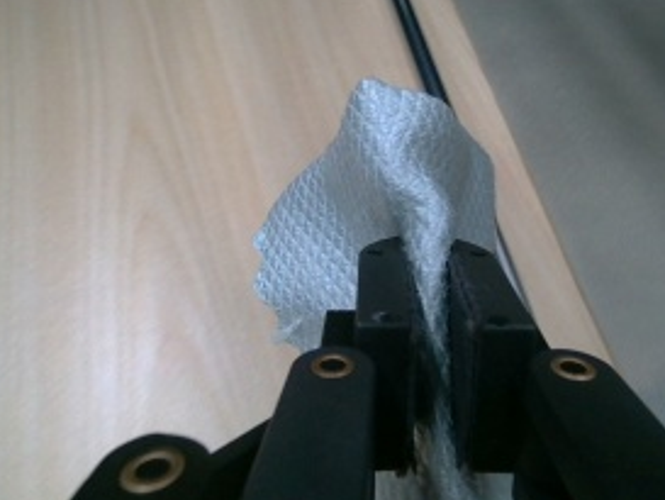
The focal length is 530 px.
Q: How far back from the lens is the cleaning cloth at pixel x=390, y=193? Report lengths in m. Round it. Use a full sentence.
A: As far as I can tell, the cleaning cloth at pixel x=390, y=193 is 0.09 metres from the camera.
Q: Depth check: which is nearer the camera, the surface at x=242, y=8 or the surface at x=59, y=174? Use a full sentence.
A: Measured from the camera, the closer of the surface at x=242, y=8 and the surface at x=59, y=174 is the surface at x=59, y=174.
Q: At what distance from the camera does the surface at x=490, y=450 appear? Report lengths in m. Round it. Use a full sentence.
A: The surface at x=490, y=450 appears at a camera distance of 0.07 metres.
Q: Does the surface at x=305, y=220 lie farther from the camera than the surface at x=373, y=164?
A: yes
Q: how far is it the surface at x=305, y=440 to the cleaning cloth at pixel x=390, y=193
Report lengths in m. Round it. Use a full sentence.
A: The direct distance between the surface at x=305, y=440 and the cleaning cloth at pixel x=390, y=193 works out to 0.05 metres.
